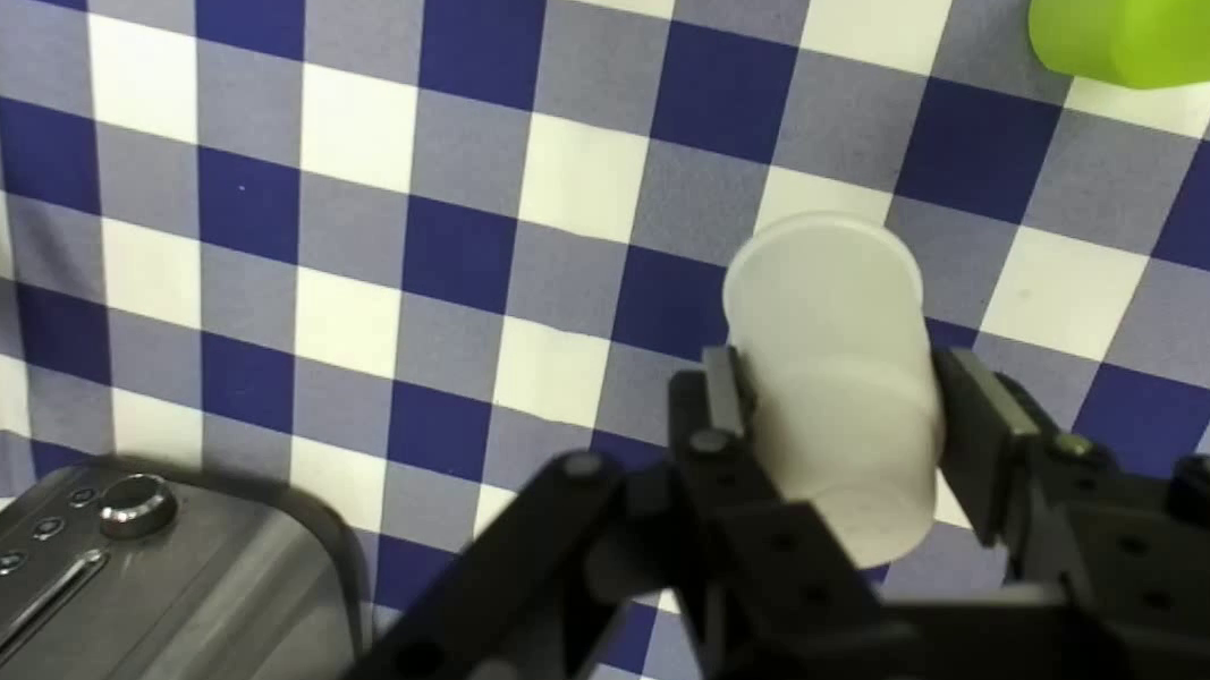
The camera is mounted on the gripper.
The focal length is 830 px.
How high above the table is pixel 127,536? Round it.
5 centimeters.
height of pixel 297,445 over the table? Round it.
0 centimeters.
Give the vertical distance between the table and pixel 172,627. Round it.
8 centimeters.
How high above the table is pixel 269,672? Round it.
7 centimeters.
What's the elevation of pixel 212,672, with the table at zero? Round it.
9 centimeters.
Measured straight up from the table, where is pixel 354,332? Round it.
0 centimeters.
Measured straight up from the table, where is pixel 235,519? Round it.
3 centimeters.
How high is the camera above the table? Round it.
29 centimeters.
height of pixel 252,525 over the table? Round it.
3 centimeters.
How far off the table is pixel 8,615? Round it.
10 centimeters.
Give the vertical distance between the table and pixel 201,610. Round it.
7 centimeters.
